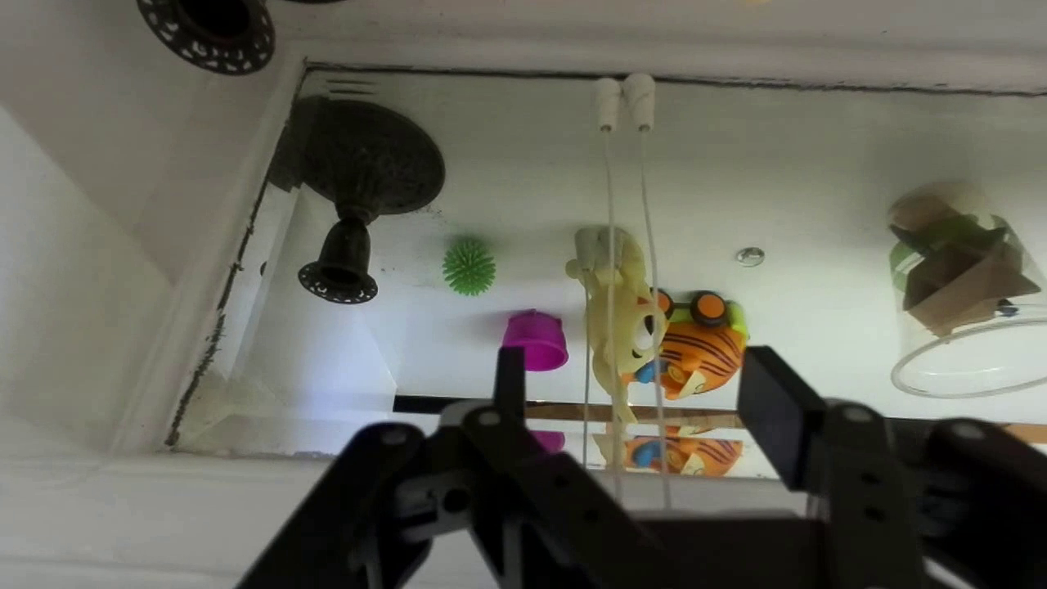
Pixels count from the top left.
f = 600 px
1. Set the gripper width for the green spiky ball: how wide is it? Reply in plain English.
0.038 meters
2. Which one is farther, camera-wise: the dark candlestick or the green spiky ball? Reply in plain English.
Probably the green spiky ball.
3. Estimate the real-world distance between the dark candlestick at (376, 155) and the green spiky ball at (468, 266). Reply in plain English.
0.106 meters
